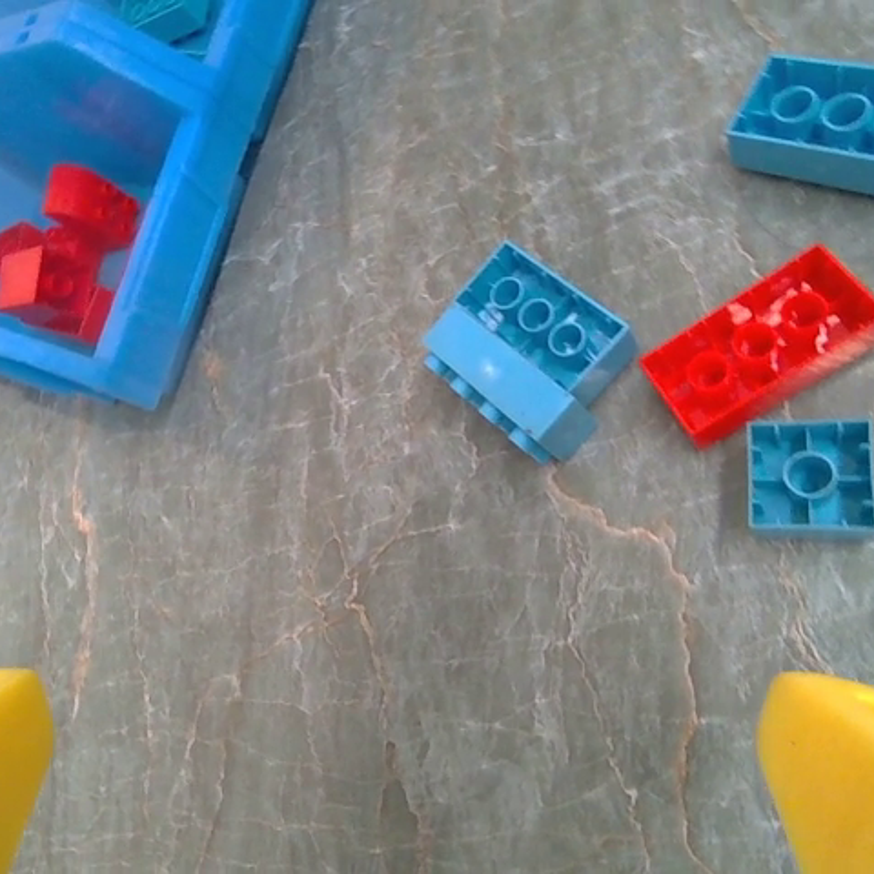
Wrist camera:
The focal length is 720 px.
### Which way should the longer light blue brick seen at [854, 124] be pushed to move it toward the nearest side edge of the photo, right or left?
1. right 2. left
1

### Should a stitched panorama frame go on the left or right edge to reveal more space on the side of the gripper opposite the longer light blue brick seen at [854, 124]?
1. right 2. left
2

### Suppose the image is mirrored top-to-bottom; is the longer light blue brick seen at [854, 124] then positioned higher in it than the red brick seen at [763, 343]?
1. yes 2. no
2

